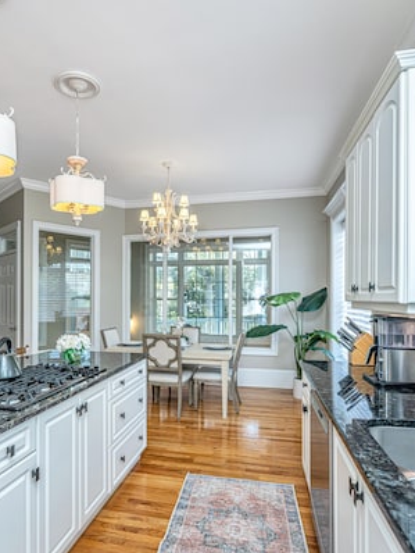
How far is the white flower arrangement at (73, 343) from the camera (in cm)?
249.6
